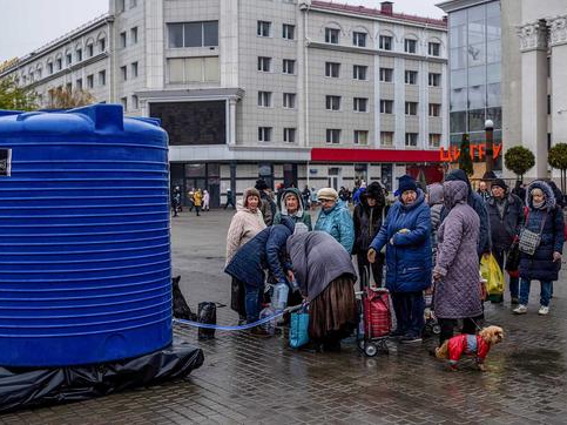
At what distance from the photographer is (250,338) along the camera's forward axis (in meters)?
8.81

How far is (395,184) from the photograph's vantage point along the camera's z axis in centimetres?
6301

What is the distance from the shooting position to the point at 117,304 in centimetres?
626

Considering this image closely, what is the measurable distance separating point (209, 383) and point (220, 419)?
1.09m

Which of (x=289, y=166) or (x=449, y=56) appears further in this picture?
(x=289, y=166)

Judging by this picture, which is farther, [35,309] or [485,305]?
[485,305]

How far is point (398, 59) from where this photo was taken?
204 ft

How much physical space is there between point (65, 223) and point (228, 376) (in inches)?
90.2

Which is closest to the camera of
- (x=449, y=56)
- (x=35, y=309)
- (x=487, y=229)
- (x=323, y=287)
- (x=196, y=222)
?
(x=35, y=309)

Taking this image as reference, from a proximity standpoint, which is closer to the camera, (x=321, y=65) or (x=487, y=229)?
(x=487, y=229)

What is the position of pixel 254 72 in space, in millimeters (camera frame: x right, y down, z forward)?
(-2219, -10586, 54112)

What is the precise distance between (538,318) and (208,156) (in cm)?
4462

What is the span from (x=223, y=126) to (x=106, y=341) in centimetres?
4731

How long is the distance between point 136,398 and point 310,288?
2322 mm

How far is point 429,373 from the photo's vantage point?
7070 mm

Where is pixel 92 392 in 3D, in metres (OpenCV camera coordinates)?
(-1.69, 1.59, 6.28)

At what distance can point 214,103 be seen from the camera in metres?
53.2

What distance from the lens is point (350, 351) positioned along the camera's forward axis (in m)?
8.01

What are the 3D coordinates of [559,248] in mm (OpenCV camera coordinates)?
(3798, 493, 10031)

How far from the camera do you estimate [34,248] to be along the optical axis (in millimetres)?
5946

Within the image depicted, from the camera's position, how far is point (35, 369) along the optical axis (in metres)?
6.14

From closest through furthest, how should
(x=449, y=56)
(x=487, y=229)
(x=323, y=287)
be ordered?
1. (x=323, y=287)
2. (x=487, y=229)
3. (x=449, y=56)

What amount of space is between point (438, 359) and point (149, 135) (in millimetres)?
3803
